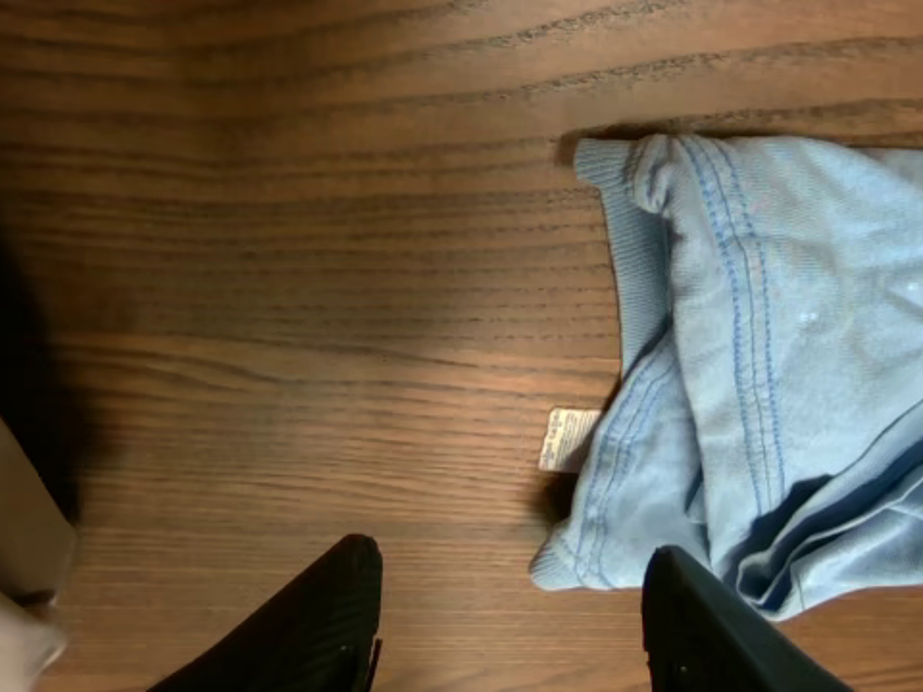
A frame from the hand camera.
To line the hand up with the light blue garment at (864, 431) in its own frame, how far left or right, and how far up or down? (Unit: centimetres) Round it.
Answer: right by 12 centimetres; down by 5 centimetres
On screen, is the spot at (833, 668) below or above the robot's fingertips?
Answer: below
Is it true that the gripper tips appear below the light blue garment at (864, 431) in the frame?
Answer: yes
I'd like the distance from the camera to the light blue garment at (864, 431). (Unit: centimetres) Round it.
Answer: approximately 22 centimetres
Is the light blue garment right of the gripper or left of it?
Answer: right
